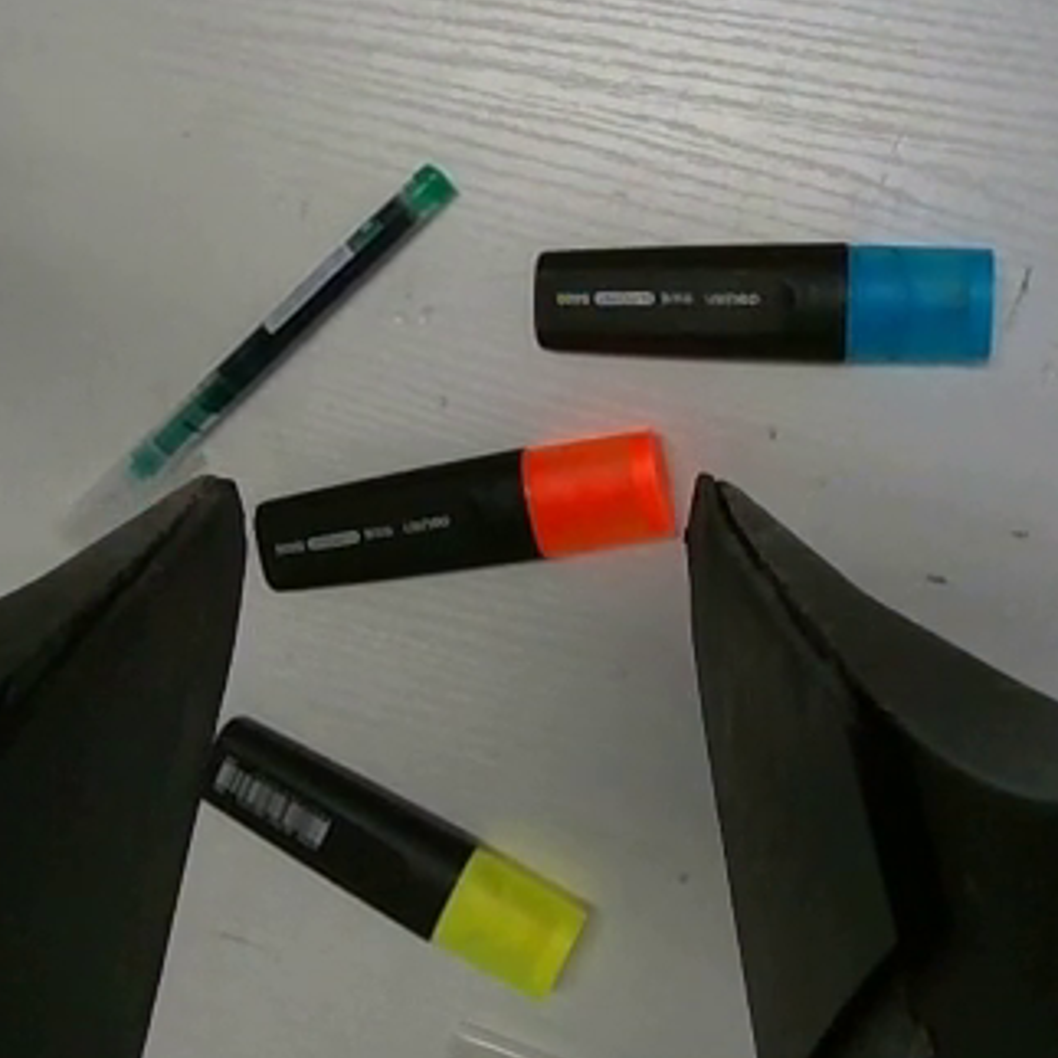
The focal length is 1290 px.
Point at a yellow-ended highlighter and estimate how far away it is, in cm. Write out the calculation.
Position in the image: (463, 895)
Opposite edges: (363, 900), (417, 807)
Span in the image = sqrt((417 - 363)^2 + (900 - 807)^2) = 108 px
True span: about 2.7 cm
Depth = focal length * true span / span in the image = 1290 * 2.7 / 108 = 32.3 cm
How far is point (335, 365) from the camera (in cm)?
33.1
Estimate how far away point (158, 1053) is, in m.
0.354
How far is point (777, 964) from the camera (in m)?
0.102
